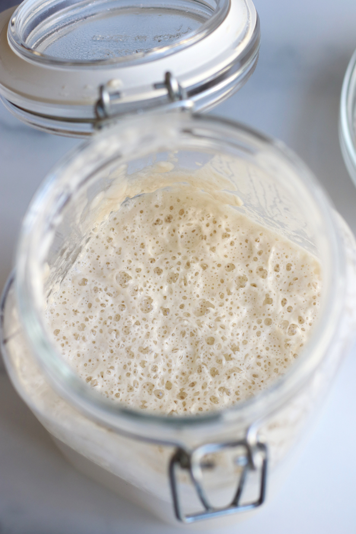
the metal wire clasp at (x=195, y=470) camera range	19 cm
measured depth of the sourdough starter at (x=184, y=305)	28 cm
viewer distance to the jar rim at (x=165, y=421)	19 cm
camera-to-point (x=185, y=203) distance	30 cm
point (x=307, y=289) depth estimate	27 cm
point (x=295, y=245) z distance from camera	28 cm
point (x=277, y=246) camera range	28 cm
